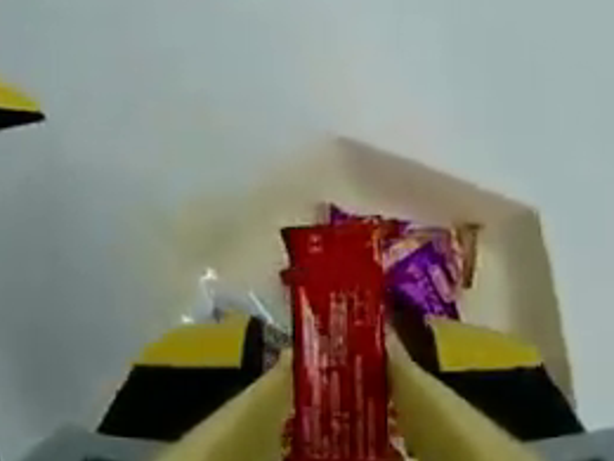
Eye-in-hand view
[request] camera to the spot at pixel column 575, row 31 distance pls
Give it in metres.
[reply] 0.310 metres, roughly.
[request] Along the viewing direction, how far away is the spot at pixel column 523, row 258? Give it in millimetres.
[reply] It's roughly 239 millimetres from the lens.
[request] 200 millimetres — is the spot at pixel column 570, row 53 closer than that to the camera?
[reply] No.
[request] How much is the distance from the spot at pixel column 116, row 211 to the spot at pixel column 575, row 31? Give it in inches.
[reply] About 13.7 inches.
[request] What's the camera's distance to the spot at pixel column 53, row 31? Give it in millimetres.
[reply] It's 375 millimetres away.
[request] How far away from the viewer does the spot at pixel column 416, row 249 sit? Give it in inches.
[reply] Looks like 9.6 inches.
